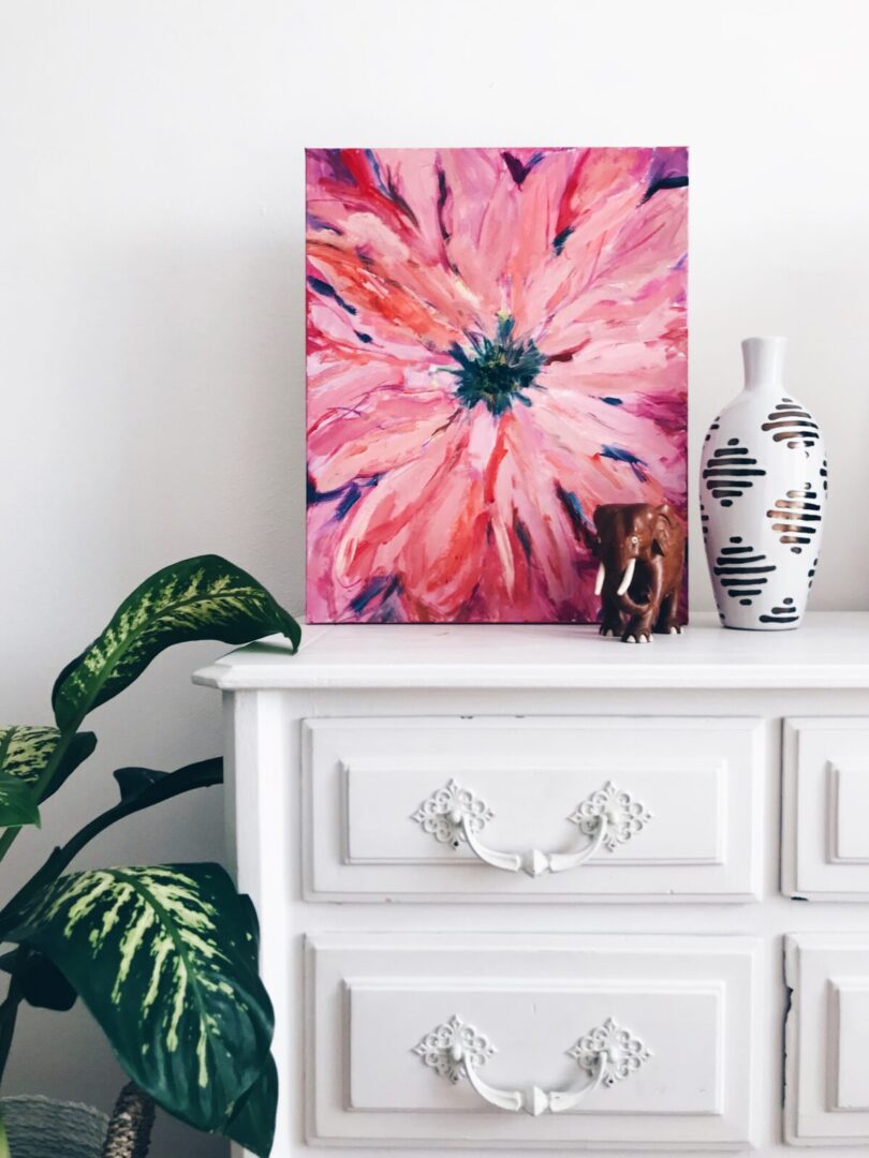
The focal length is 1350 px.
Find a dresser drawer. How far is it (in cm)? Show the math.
Pixel: (532, 807)
Edges: (306, 811), (762, 804)
Span in pixels = √((762 - 306)² + (811 - 804)²) = 456 px
True span ≈ 42.4 cm
Distance = focal length × true span / span in pixels = 1350 × 42.4 / 456 = 125.5 cm
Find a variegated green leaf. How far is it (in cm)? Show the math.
Pixel: (167, 624)
Edges: (54, 692), (258, 582)
Span in pixels = √((258 - 54)² + (692 - 582)²) = 232 px
True span ≈ 22.2 cm
Distance = focal length × true span / span in pixels = 1350 × 22.2 / 232 = 129.2 cm
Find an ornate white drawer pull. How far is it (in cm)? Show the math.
Pixel: (588, 1052)
Edges: (414, 1052), (648, 1058)
Span in pixels = √((648 - 414)² + (1058 - 1052)²) = 234 px
True span ≈ 21.7 cm
Distance = focal length × true span / span in pixels = 1350 × 21.7 / 234 = 125.2 cm
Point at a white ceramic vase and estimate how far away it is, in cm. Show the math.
Pixel: (763, 498)
Edges: (761, 631), (765, 338)
Span in pixels = √((765 - 761)² + (631 - 338)²) = 293 px
True span ≈ 31.4 cm
Distance = focal length × true span / span in pixels = 1350 × 31.4 / 293 = 144.7 cm
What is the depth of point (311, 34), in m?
1.68
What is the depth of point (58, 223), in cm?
170.9
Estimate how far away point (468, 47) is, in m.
1.67
